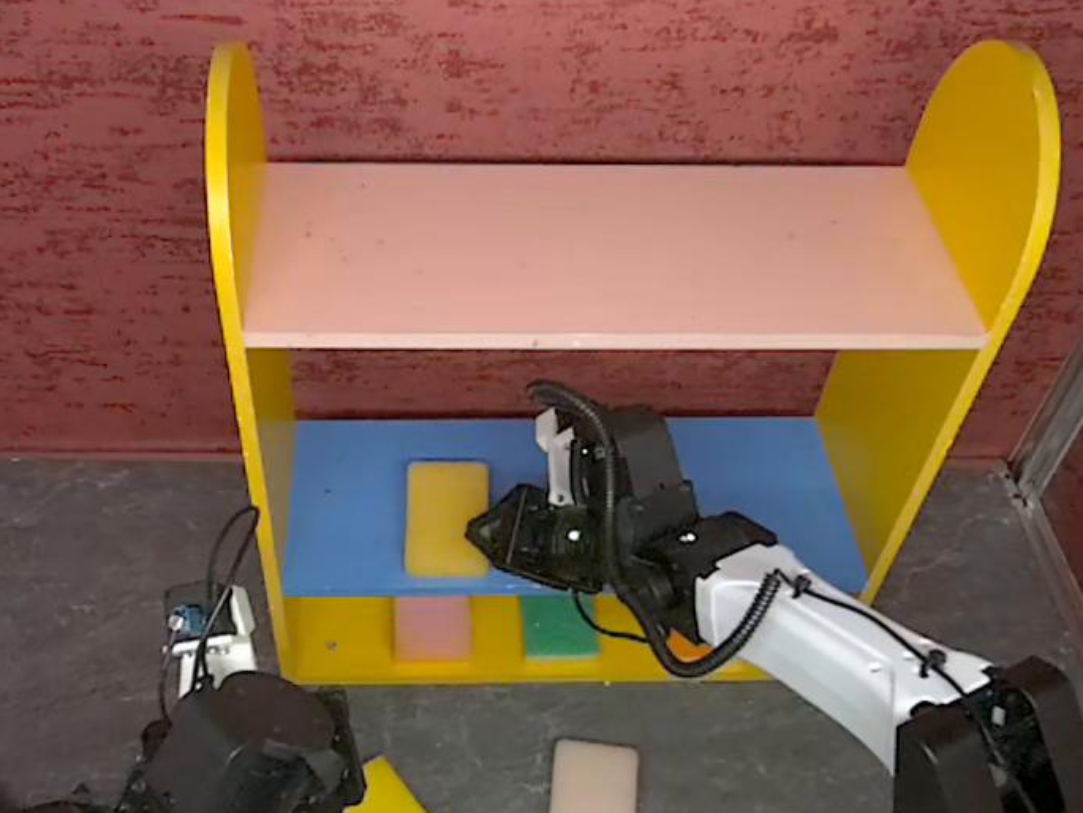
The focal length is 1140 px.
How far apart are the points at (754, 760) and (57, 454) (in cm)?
79.8
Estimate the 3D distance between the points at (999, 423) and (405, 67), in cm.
74.7
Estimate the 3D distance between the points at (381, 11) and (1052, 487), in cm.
88.2
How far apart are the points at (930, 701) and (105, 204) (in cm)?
81.7
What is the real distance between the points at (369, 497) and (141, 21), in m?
0.419
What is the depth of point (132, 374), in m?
1.180
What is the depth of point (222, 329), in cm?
73.9
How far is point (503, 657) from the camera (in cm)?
105.6
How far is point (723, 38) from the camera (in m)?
0.909
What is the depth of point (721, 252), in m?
0.808
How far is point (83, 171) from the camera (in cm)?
100.6
